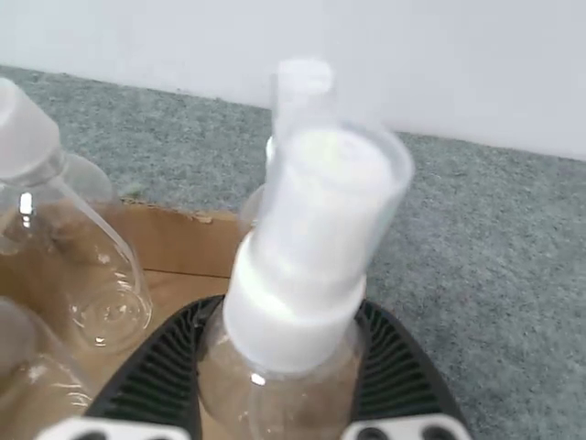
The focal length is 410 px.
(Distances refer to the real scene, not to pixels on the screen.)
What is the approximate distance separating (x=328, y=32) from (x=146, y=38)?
133 millimetres

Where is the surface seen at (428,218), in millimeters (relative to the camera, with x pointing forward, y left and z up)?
(264, -82, 1)

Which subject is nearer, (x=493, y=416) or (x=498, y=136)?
(x=493, y=416)

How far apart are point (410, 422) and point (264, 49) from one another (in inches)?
10.58

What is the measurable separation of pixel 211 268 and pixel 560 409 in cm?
19.2

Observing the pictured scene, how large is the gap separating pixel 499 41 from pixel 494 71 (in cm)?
2.2

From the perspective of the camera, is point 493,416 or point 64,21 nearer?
point 493,416

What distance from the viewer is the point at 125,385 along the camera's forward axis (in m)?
0.086

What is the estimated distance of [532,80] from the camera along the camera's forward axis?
278 millimetres

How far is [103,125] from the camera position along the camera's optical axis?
0.306 meters

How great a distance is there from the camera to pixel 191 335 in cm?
10.4

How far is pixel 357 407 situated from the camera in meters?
0.087

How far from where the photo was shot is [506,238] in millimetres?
259

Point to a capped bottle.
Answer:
(307,229)

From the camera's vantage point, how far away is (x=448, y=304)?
229 millimetres

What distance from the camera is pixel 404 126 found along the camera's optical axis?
1.076 ft

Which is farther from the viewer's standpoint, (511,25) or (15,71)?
(15,71)

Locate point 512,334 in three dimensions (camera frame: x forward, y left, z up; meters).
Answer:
(0.221, -0.113, -0.060)
